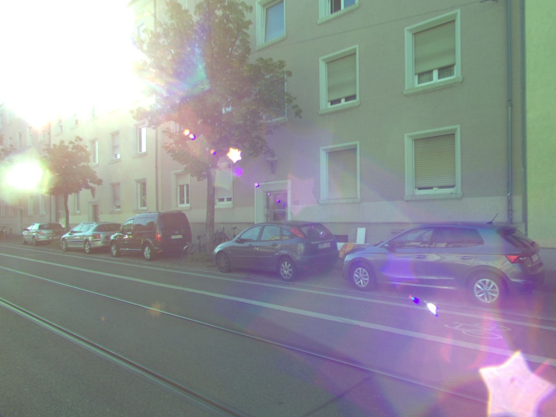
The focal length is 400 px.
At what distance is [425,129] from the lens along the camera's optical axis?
1141 cm

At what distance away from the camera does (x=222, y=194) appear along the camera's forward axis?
18310 mm

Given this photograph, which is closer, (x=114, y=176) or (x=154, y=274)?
(x=154, y=274)

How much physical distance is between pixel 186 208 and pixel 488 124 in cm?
1458

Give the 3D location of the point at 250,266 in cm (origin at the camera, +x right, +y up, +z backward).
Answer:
(-75, -155, -1097)

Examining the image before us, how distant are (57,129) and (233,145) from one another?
26758 mm

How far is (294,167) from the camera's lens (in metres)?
15.0

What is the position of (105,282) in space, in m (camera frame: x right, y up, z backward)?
(-4.27, -1.80, -10.09)

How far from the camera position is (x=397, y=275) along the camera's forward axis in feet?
25.7

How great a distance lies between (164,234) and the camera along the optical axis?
50.0 feet

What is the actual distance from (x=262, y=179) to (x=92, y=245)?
868 cm

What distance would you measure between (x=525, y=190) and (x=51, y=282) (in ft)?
40.0

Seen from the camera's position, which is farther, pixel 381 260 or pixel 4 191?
pixel 4 191

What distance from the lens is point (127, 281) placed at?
10.3 meters

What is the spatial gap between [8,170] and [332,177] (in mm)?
35284

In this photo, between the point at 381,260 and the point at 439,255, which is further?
the point at 381,260

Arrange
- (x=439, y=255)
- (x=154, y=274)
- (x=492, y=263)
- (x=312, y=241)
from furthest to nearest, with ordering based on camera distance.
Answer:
(x=154, y=274)
(x=312, y=241)
(x=439, y=255)
(x=492, y=263)

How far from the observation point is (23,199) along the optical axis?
1570 inches

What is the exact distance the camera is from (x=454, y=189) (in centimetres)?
1135

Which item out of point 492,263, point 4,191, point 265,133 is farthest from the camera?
point 4,191

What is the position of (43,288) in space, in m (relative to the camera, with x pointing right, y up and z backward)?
(-5.36, -1.79, -9.36)

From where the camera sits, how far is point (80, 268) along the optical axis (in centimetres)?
1358

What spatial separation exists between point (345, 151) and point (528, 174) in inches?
225
